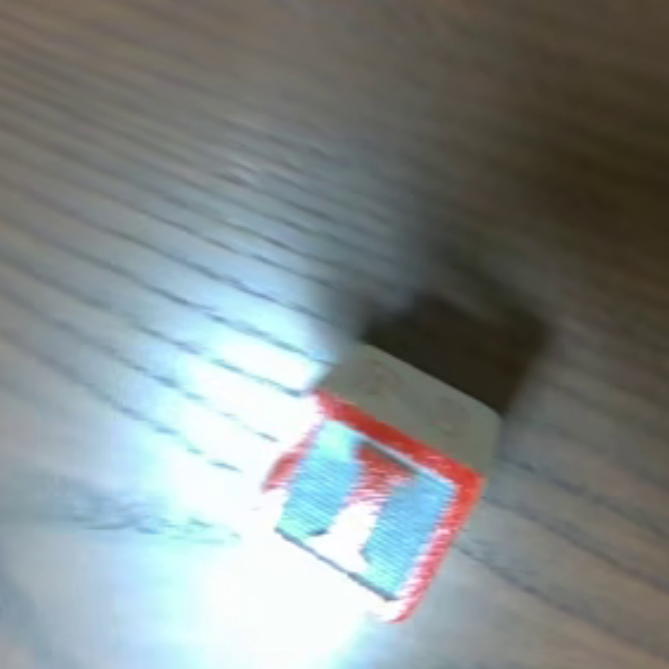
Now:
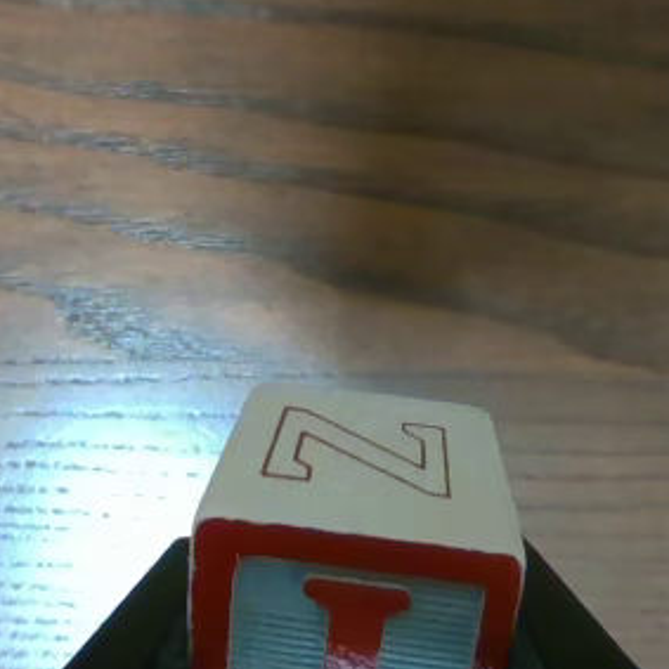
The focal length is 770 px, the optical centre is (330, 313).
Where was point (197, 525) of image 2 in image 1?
moved
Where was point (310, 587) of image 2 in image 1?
moved
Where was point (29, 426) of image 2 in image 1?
out of view
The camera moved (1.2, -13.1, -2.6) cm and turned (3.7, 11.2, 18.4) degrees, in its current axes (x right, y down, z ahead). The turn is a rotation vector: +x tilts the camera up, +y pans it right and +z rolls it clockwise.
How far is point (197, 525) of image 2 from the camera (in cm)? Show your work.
In image 1: it moved, so can't triangulate
Depth ~ 7.0 cm
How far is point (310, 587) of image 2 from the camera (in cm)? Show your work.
In image 1: it moved, so can't triangulate
Depth ~ 7.0 cm
